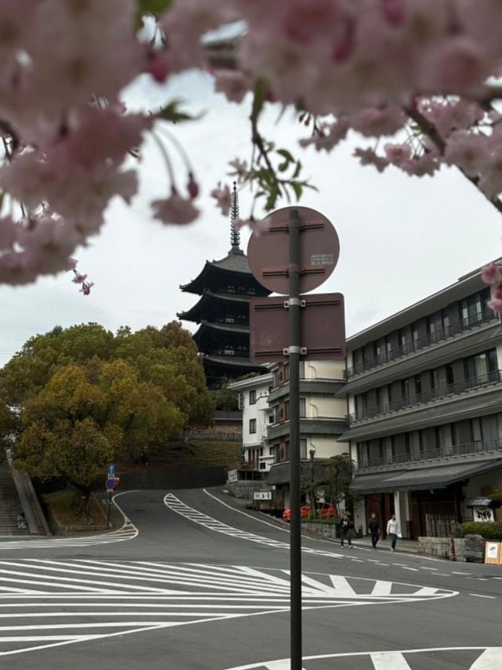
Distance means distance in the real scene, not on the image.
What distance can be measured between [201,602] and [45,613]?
264 centimetres

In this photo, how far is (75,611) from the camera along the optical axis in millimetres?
12334

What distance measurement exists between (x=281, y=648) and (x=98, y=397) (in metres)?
24.4

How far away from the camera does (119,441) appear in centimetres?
3329

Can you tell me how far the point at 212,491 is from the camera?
51.0m

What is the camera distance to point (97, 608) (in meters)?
12.7

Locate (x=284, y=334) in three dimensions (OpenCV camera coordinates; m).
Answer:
(0.18, -0.01, 4.23)

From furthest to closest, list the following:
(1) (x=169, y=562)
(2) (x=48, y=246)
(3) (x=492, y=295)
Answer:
(1) (x=169, y=562) → (3) (x=492, y=295) → (2) (x=48, y=246)

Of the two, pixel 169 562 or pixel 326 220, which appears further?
pixel 169 562

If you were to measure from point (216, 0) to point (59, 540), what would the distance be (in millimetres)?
28097

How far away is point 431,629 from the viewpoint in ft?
36.5

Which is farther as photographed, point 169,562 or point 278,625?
point 169,562

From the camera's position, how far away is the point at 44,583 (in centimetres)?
1589

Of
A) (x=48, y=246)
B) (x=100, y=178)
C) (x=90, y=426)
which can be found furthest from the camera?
(x=90, y=426)

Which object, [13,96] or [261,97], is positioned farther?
[261,97]

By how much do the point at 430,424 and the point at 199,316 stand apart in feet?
115

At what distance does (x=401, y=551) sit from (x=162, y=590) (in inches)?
643

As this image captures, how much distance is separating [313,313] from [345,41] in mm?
3284

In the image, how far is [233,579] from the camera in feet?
56.4

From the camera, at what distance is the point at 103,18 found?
0.90 metres

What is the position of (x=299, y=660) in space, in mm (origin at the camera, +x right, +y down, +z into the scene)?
(219, 1467, 3715)

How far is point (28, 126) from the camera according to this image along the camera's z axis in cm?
125

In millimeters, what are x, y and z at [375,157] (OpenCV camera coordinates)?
(512, -729, 3136)
